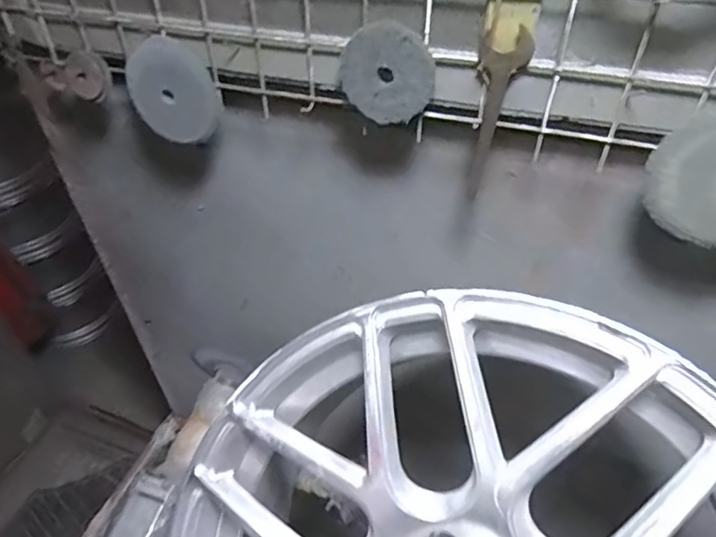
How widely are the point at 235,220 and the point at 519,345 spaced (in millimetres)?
430

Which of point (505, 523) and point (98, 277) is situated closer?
point (505, 523)

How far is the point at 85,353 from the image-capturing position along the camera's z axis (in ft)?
5.483

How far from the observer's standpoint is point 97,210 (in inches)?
32.33

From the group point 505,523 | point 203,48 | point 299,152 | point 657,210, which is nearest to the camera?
point 505,523

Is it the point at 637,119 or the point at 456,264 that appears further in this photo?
the point at 456,264

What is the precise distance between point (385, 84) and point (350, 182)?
17.2cm

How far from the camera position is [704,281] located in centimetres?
59.2

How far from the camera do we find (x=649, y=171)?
1.580 feet

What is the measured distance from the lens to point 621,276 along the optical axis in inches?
24.52

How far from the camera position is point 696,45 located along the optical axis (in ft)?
1.452

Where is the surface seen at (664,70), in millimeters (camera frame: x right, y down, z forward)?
(232, -150, 455)

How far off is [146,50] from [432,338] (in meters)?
0.408

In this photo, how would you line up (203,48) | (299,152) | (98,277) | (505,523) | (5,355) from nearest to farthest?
(505,523) → (203,48) → (299,152) → (5,355) → (98,277)

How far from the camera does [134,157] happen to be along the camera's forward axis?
2.423ft

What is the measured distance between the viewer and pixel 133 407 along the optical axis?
1.848 meters

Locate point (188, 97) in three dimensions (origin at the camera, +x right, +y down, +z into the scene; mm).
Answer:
(-179, -178, 595)

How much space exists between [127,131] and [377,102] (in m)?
0.355

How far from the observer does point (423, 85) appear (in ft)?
1.627

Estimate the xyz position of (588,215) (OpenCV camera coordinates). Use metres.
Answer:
(0.232, -0.052, 0.589)

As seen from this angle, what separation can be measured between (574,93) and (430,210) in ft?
0.703

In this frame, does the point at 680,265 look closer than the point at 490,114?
No

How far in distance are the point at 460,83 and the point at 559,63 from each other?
0.079 metres
